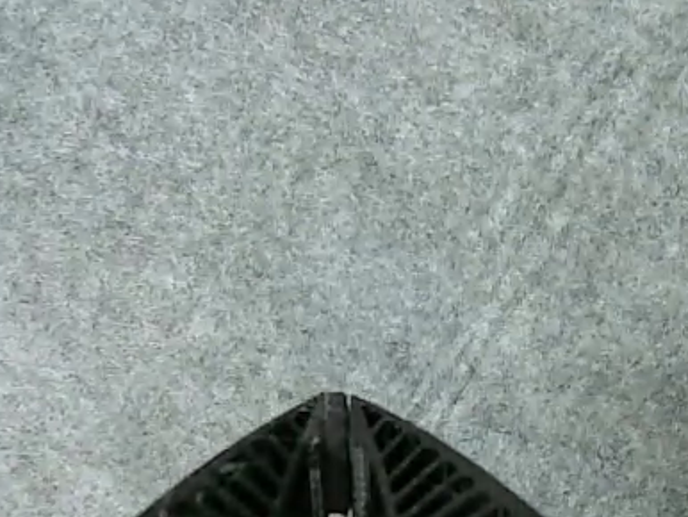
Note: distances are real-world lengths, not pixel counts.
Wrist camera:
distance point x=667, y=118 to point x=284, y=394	13.6 centimetres
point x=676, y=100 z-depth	23.1 centimetres
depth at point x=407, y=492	10.5 centimetres
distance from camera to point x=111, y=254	24.6 centimetres
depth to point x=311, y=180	24.1 centimetres
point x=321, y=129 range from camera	24.2 centimetres
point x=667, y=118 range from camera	23.1 centimetres
